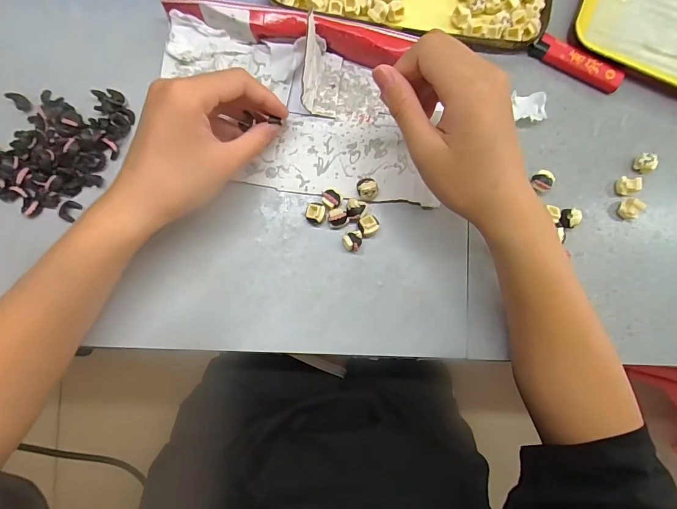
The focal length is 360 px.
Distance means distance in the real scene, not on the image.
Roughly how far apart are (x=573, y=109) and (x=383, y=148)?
0.552ft

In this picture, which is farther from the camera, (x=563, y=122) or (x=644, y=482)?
(x=563, y=122)

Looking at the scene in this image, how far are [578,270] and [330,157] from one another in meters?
0.23

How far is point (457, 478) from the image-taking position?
289 mm

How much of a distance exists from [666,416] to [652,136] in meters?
1.10

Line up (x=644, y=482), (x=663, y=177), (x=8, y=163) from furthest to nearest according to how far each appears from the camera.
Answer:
(x=663, y=177) → (x=8, y=163) → (x=644, y=482)

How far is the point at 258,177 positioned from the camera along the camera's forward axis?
295 millimetres

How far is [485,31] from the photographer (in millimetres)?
299

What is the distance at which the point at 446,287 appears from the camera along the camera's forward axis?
0.30m

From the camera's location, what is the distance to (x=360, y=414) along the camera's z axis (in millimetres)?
361

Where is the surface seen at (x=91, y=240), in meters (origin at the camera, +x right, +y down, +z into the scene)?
(-0.145, -0.008, 0.212)

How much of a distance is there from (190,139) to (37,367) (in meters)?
0.18

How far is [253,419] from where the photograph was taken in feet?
1.14

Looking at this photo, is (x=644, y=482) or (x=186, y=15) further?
(x=186, y=15)

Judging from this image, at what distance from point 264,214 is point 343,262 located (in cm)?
7.5

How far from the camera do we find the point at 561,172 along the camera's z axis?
304 mm

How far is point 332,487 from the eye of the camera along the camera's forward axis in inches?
12.01

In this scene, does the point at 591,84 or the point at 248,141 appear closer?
the point at 248,141

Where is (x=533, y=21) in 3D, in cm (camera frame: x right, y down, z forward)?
(16.0, -19.2, 29.7)

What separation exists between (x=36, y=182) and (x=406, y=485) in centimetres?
38.1

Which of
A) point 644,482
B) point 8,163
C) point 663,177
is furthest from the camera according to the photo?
point 663,177

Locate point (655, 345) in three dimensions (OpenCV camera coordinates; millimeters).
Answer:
(261, 75, 297)

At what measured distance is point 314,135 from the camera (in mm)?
298
